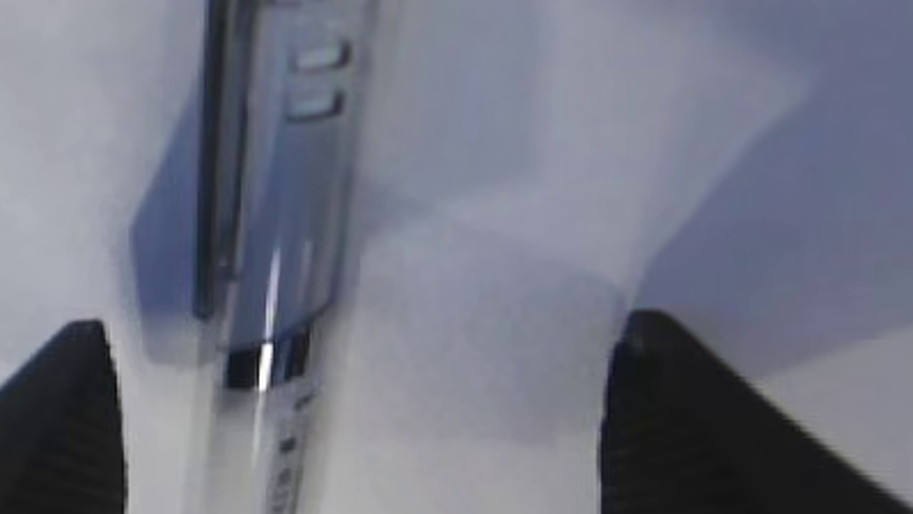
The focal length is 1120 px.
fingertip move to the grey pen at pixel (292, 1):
0.005 meters left, 0.041 meters up, 0.004 meters back
